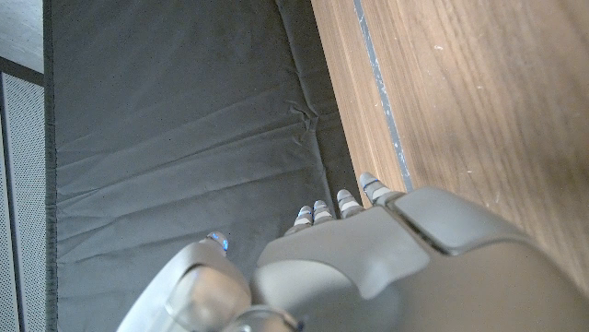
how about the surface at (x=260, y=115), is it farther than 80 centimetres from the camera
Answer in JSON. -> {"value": false}
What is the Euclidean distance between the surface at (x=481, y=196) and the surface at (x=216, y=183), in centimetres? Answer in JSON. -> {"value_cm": 49}
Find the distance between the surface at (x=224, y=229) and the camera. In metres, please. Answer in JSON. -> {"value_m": 0.50}
